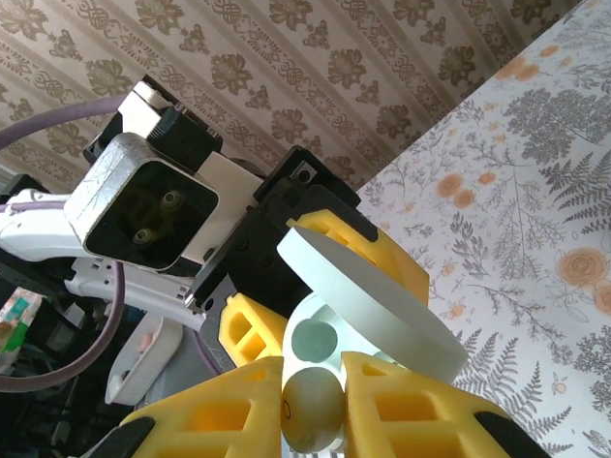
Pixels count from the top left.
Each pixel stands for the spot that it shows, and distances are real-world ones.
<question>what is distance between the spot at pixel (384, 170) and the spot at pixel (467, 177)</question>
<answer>17.4 centimetres</answer>
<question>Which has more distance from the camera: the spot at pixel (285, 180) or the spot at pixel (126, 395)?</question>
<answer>the spot at pixel (126, 395)</answer>
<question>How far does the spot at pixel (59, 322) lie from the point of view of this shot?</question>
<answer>275.8 centimetres</answer>
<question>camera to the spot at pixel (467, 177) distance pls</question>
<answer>52.5 centimetres</answer>
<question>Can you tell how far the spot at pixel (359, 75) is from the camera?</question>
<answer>65.0 centimetres</answer>
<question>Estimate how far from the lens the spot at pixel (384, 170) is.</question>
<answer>67.3 centimetres</answer>
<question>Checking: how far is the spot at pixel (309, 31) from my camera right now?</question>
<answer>60.0 centimetres</answer>
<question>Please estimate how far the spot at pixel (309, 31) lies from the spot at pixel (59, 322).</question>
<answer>299.1 centimetres</answer>
